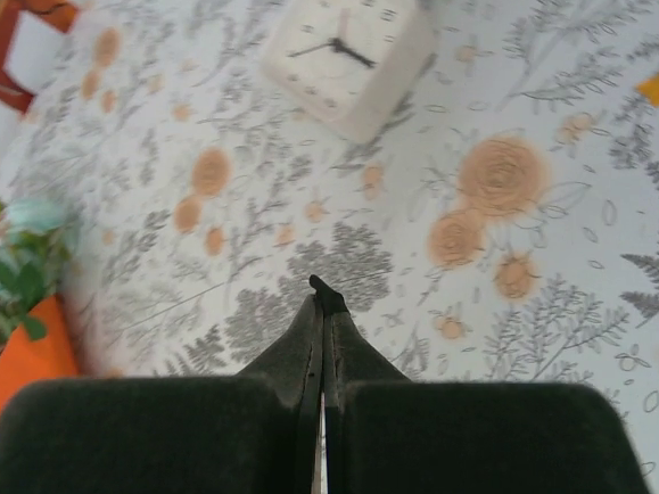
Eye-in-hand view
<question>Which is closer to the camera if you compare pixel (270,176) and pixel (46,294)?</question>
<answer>pixel (270,176)</answer>
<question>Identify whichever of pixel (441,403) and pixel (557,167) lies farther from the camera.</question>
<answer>pixel (557,167)</answer>
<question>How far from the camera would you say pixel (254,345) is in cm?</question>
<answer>32.4 cm</answer>
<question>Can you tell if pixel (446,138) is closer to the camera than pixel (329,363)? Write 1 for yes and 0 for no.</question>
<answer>0</answer>
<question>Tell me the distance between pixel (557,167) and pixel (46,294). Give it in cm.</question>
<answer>42.0 cm</answer>
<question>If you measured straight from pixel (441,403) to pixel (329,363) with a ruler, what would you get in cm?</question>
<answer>5.8 cm</answer>
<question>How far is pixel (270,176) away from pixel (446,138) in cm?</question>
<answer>13.0 cm</answer>
